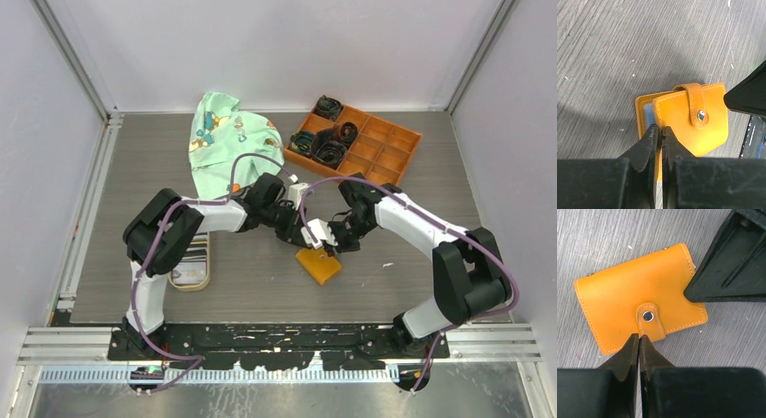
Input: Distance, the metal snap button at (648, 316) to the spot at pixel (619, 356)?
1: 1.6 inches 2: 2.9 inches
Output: 2
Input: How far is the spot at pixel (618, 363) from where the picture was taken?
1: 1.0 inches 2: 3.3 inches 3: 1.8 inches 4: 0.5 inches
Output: 2
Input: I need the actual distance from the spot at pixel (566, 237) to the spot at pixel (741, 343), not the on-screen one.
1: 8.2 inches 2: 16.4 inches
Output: 1
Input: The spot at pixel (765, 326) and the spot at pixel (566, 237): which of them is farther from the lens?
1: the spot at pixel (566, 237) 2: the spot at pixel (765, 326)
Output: 2
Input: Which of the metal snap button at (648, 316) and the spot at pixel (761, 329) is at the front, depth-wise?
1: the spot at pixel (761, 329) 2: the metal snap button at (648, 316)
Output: 2
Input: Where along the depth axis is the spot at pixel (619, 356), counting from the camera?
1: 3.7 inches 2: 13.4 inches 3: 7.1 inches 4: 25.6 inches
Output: 1
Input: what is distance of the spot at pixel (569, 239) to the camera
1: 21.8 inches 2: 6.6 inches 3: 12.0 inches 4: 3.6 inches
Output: 2
